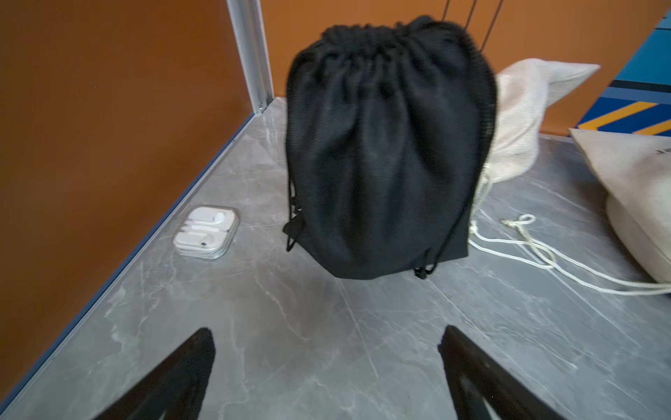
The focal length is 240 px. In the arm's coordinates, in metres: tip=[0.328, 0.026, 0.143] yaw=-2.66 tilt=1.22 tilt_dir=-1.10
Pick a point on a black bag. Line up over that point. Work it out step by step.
Black bag: pixel (385, 146)
Going straight down, the gripper lands at: (325, 389)
Error right in the picture ≈ 0.030 m
Error up in the picture ≈ 0.077 m
Picture right, in the arm's axes = (cos(yaw), sin(yaw)) = (cos(-2.66), sin(-2.66)) = (-0.886, -0.463)
Picture up, in the arm's axes = (-sin(yaw), cos(yaw)) = (0.463, -0.886)
Move = error right × picture right + error up × picture up = 0.030 × (-0.886, -0.463) + 0.077 × (0.463, -0.886) = (0.009, -0.082) m
Target = tip + move = (0.328, 0.026) + (0.009, -0.082) = (0.337, -0.056) m
Distance to move = √(0.009² + (-0.082)²) = 0.082 m
Lined up before moving (within 0.02 m)? 0.082 ≥ 0.02, so no
